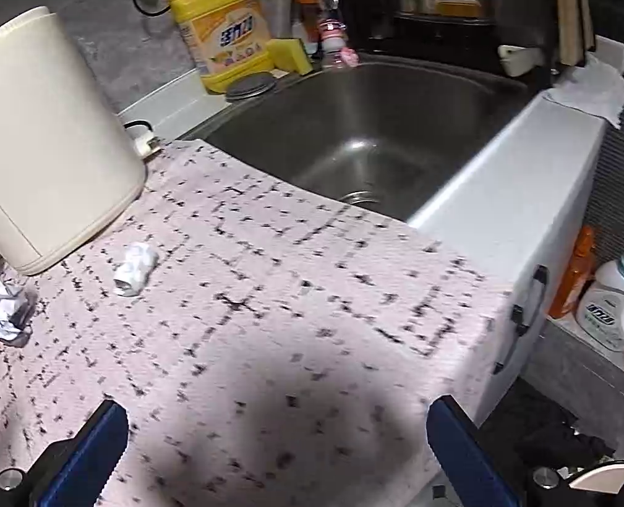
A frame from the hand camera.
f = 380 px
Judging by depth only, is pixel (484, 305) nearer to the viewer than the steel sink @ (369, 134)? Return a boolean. true
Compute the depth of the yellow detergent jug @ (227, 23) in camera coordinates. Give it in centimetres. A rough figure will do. 52 cm
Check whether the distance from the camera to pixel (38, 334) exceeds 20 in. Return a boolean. false
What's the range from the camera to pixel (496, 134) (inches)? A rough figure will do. 13 in
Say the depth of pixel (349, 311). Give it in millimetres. 230 mm
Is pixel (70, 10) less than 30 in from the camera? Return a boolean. true
